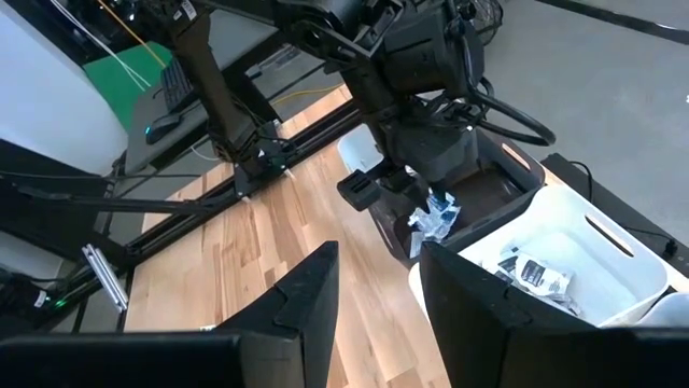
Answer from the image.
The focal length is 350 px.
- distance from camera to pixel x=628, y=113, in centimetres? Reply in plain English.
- The depth of pixel x=628, y=113 is 143.7 centimetres.
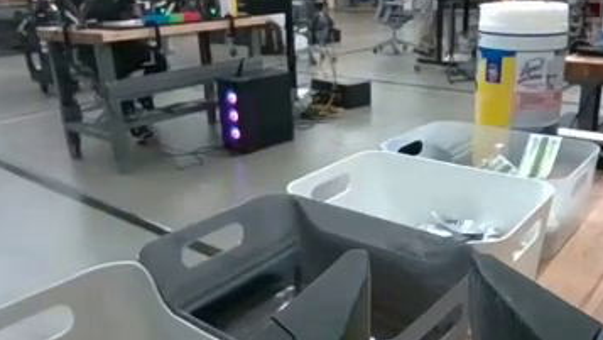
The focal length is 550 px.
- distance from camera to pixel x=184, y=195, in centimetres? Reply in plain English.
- The depth of pixel x=184, y=195 is 301.2 centimetres.
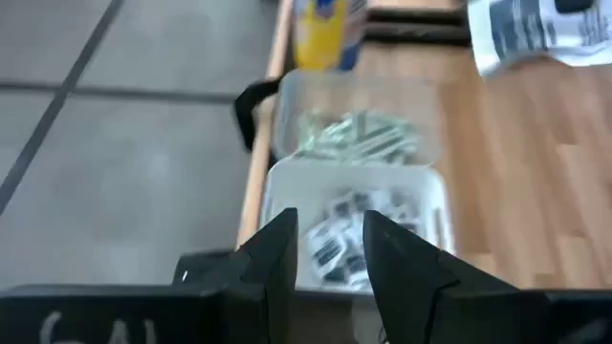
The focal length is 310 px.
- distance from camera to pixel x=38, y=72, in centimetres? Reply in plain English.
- The depth of pixel x=38, y=72 is 168.3 centimetres.
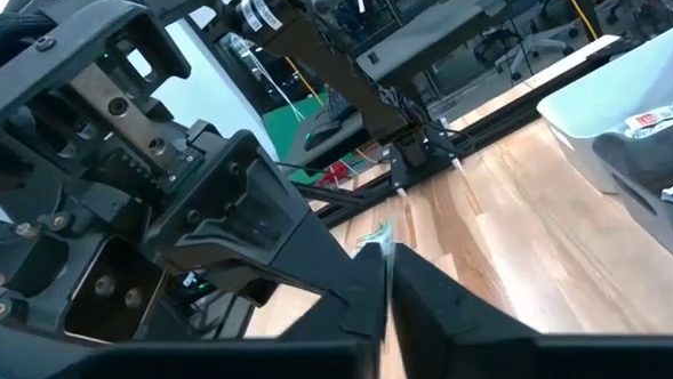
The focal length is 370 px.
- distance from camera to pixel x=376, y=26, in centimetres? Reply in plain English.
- The depth of pixel x=376, y=26 is 331.1 centimetres.
